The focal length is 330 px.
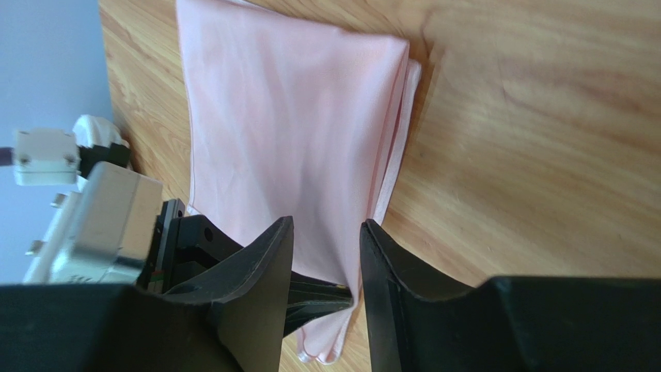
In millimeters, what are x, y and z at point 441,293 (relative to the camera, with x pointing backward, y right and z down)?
(-67, 23, 22)

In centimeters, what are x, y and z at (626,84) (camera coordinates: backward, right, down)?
(-11.2, 10.2, -3.4)

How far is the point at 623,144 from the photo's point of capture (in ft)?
0.383

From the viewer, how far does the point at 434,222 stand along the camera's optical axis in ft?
0.587

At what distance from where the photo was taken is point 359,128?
19.3cm

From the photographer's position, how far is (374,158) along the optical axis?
7.57 inches

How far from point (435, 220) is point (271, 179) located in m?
0.142

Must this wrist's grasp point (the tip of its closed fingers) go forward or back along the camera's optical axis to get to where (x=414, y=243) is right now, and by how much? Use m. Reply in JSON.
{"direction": "forward", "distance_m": 0.042}

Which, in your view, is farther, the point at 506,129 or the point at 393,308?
the point at 506,129

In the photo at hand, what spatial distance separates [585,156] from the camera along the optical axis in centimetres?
12.5

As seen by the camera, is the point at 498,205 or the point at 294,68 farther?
the point at 294,68

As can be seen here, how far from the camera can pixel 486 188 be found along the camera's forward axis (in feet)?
0.507

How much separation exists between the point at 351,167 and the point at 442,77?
74mm

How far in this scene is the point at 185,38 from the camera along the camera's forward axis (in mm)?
311

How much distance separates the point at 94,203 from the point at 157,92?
33.2 centimetres

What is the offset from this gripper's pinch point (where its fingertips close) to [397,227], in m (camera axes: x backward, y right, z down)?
(-0.048, 0.043, 0.008)

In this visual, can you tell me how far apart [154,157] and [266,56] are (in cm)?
31.0

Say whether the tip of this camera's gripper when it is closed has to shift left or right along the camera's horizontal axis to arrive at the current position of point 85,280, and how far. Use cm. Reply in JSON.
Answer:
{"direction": "left", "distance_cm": 8.9}

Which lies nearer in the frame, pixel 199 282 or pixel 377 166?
pixel 199 282

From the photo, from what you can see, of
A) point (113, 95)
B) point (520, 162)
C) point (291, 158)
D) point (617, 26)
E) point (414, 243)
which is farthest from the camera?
point (113, 95)

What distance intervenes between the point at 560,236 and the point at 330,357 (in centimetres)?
20.5

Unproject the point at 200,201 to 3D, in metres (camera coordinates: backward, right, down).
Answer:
(-0.386, -0.147, 0.019)

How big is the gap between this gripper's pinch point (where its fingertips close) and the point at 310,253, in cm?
11.7

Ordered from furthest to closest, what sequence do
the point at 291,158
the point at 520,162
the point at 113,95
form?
the point at 113,95, the point at 291,158, the point at 520,162

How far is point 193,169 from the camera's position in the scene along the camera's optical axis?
0.374m

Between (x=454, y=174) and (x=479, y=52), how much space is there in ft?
0.184

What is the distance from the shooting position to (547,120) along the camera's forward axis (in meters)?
0.131
